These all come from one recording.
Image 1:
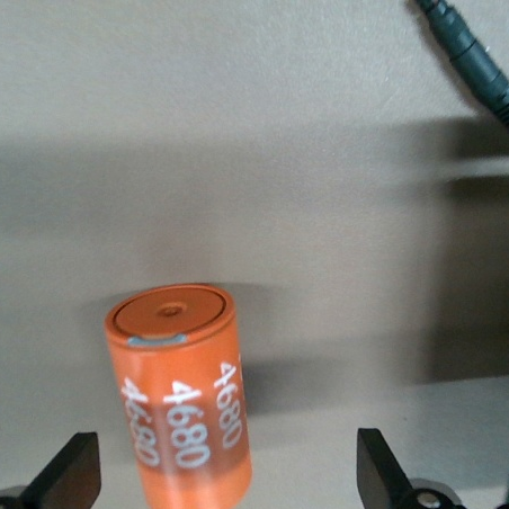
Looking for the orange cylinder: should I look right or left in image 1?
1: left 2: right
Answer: 1
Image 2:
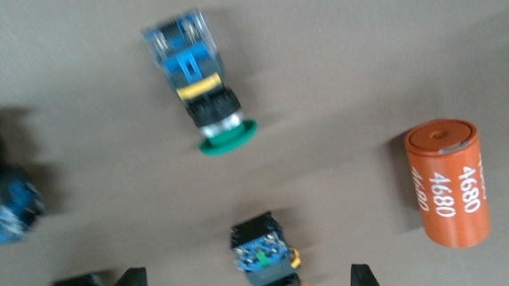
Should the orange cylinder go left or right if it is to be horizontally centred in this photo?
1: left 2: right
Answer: 1
